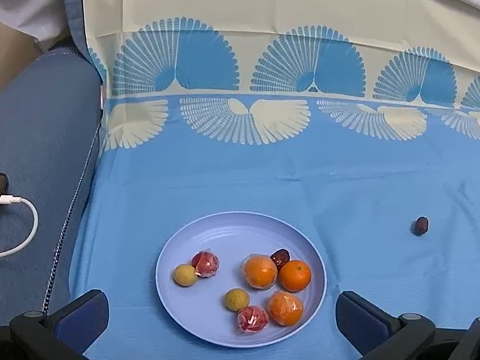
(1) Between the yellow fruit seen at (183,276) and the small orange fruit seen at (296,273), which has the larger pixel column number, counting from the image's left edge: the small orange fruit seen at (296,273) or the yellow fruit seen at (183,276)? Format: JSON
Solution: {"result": "the small orange fruit"}
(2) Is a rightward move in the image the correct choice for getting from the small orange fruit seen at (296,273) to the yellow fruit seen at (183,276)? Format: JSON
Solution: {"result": "no"}
